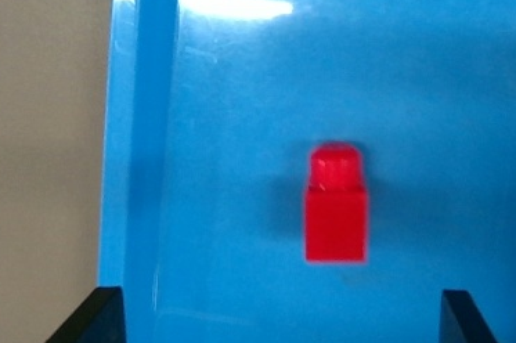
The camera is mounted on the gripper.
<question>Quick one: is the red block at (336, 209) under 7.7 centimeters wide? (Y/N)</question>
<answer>Y</answer>
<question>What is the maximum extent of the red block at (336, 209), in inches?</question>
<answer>roughly 2.4 inches</answer>
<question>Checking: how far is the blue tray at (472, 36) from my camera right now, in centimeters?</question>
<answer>roughly 27.9 centimeters</answer>
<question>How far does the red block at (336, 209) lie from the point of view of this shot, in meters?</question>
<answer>roughly 0.267 meters</answer>
